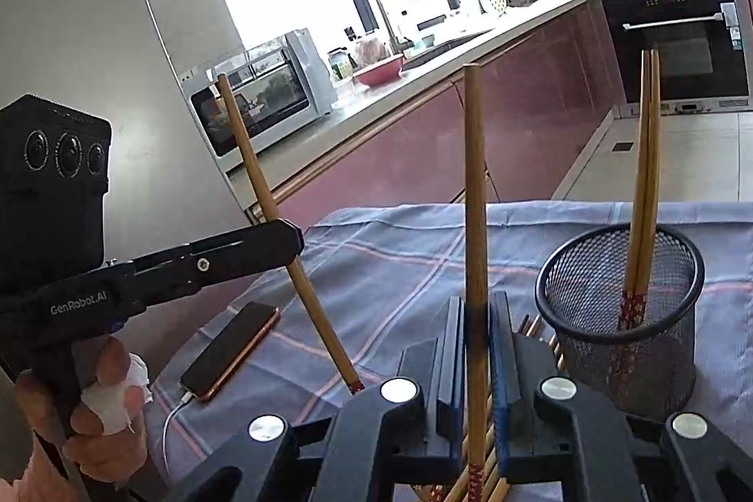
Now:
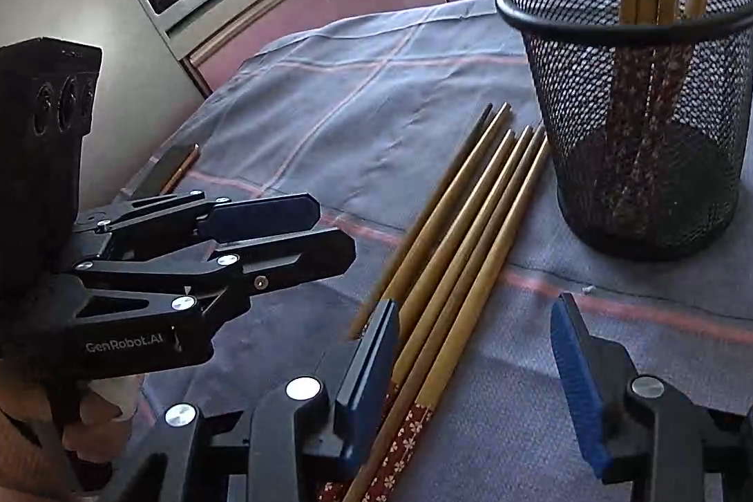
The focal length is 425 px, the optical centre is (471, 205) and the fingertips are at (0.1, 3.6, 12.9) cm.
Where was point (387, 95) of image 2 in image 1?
[447, 296]
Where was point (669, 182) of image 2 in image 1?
[637, 392]
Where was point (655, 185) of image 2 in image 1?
[627, 395]
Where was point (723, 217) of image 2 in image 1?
[678, 404]
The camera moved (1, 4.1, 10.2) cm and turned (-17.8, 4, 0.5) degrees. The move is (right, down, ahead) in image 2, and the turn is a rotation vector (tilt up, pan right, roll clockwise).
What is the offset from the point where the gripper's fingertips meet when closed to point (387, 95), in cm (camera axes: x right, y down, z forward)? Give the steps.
In image 1: (447, 296)
Lens distortion: too large to triangulate
Depth ≈ 29.1 cm
Right of the camera ≈ -6.0 cm
Down from the camera ≈ -7.8 cm
From the fingertips = (right, down, depth) − fingertips = (-6.0, -7.8, 29.1) − (0.1, 3.6, 12.9) = (-6.1, -11.4, 16.2) cm
Would the fingertips close on that exact spot? no
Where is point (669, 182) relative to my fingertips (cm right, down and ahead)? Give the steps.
In image 1: (637, 392)
Lens distortion: too large to triangulate
Depth ≈ 12.5 cm
Right of the camera ≈ 6.3 cm
Down from the camera ≈ -0.7 cm
From the fingertips = (right, down, depth) − fingertips = (6.3, -0.7, 12.5) − (0.1, 3.6, 12.9) = (6.2, -4.3, -0.4) cm
Would the fingertips close on that exact spot? no
